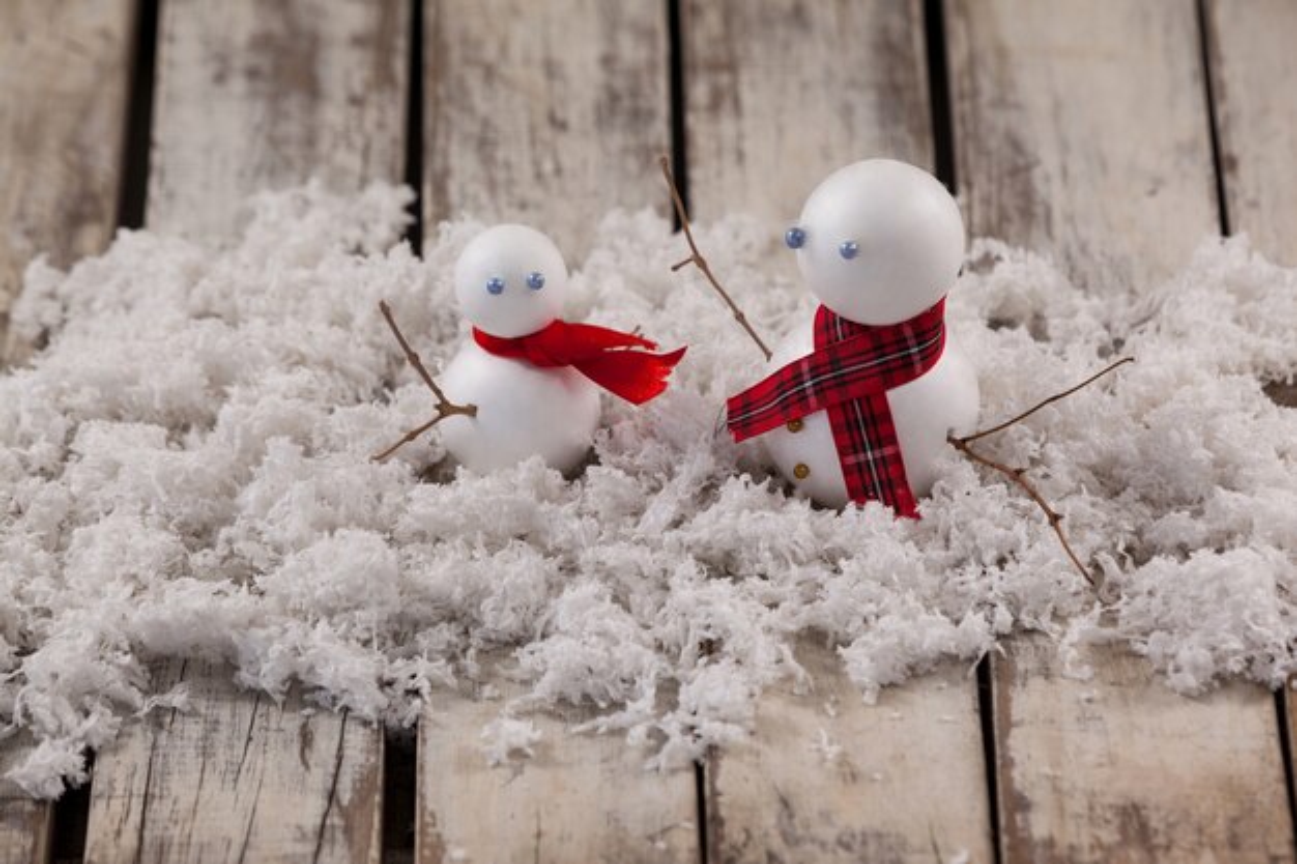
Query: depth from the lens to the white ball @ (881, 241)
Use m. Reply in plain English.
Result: 0.851 m.
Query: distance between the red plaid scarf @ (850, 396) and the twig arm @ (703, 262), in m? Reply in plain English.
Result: About 0.066 m.
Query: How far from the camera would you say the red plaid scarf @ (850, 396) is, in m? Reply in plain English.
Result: Approximately 0.880 m.
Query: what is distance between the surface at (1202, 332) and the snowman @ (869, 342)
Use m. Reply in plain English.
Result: About 0.143 m, straight-line.
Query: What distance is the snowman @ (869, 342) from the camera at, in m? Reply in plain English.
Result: The depth is 0.876 m.
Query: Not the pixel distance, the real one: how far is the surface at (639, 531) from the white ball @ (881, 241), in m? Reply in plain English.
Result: roughly 0.121 m
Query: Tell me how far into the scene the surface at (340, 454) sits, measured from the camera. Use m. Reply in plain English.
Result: Its depth is about 0.922 m.
